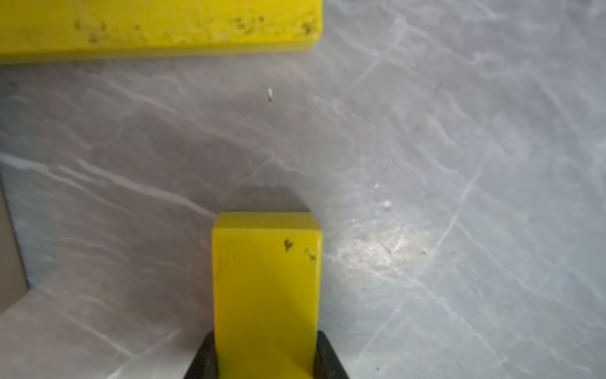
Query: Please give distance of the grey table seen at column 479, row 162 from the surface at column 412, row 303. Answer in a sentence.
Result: The 3D distance between the grey table seen at column 479, row 162 and the surface at column 412, row 303 comes to 4.7 centimeters.
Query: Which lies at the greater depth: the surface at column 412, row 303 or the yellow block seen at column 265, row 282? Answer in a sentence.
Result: Comparing the surface at column 412, row 303 with the yellow block seen at column 265, row 282, the object at greater depth is the surface at column 412, row 303.
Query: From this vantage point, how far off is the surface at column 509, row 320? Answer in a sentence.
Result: The distance between the lens and the surface at column 509, row 320 is 10.7 centimeters.
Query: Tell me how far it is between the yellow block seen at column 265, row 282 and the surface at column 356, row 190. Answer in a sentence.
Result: The yellow block seen at column 265, row 282 and the surface at column 356, row 190 are 3.7 centimeters apart.
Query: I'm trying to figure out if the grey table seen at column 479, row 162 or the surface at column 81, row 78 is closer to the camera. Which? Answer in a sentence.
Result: Of the grey table seen at column 479, row 162 and the surface at column 81, row 78, nearest the camera position is the surface at column 81, row 78.
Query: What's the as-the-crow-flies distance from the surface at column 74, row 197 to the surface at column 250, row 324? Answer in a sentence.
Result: The distance separating the surface at column 74, row 197 and the surface at column 250, row 324 is roughly 6.3 centimeters.
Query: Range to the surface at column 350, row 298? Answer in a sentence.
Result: The image puts the surface at column 350, row 298 at a depth of 9.6 centimeters.
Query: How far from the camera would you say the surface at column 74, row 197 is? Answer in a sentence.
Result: The distance from the camera to the surface at column 74, row 197 comes out to 7.5 centimeters.
